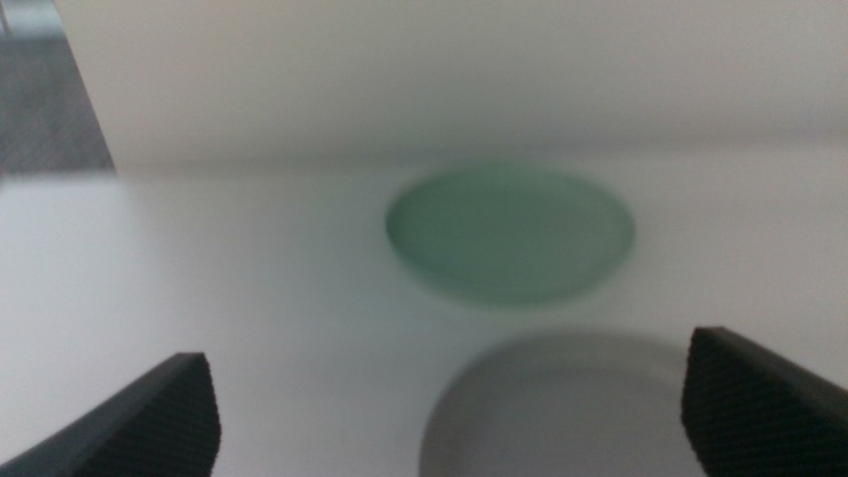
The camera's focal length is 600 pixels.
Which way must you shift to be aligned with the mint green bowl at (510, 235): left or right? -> right
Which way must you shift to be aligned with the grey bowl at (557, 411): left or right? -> right
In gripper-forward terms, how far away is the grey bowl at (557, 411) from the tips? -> approximately 16.8 centimeters
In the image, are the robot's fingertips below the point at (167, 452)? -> no
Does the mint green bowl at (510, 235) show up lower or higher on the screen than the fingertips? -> higher
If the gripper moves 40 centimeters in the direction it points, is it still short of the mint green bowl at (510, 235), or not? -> no
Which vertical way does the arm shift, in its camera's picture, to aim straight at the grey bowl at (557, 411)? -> down
